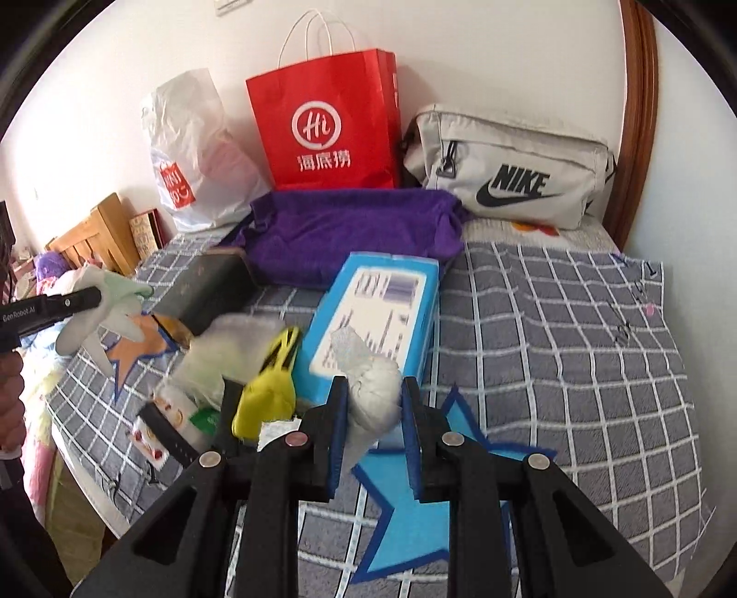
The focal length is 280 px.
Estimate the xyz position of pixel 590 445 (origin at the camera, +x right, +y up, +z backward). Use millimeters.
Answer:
(181, -112, -167)

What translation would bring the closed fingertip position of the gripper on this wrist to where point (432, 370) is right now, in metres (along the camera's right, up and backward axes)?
(0.049, -0.013, -0.112)

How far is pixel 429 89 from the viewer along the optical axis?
390 millimetres

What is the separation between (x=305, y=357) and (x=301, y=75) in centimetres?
41.5

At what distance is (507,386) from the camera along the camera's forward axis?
0.713ft

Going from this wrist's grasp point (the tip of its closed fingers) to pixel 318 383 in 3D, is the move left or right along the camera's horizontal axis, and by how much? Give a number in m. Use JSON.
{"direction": "left", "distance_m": 0.038}

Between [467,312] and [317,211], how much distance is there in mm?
316

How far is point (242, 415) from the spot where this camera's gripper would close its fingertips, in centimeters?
9.4

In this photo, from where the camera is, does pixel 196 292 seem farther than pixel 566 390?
Yes

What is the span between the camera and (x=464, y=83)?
1.204ft

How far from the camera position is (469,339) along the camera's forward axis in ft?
0.86

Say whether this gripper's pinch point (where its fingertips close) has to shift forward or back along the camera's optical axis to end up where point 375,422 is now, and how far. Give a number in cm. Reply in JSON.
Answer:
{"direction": "back", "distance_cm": 2.1}

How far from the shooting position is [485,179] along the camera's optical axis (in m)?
0.37

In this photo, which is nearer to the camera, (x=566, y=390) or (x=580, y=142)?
(x=566, y=390)

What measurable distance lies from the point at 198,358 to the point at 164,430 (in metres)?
0.07

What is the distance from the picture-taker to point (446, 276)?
32.5 centimetres

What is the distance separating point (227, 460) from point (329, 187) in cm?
47.0

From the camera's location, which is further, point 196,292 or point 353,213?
point 353,213

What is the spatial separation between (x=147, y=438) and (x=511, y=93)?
0.71m

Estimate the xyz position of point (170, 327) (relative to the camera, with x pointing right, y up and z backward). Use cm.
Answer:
(-23.0, -1.6, -26.0)

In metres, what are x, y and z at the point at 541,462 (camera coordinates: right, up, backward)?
(0.047, -0.042, -0.062)

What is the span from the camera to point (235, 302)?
30.6cm

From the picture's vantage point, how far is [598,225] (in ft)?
1.31

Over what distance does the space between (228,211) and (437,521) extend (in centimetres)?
55.2

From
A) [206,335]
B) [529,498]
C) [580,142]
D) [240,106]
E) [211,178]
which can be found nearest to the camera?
[529,498]

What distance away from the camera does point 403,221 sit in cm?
40.5

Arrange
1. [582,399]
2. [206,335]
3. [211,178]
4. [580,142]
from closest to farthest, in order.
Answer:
[582,399] → [206,335] → [580,142] → [211,178]
